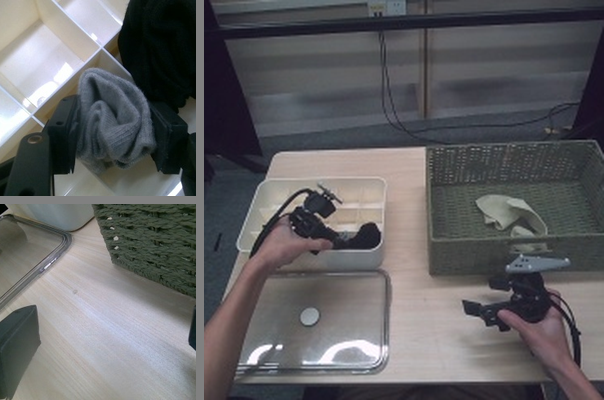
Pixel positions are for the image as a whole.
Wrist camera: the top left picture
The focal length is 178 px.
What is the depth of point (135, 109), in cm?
7.7
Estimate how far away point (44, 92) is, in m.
0.146
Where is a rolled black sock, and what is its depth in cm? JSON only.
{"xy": [181, 49], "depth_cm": 7.8}
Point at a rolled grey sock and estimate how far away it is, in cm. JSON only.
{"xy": [112, 118], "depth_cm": 8.0}
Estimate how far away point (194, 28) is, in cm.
7.5
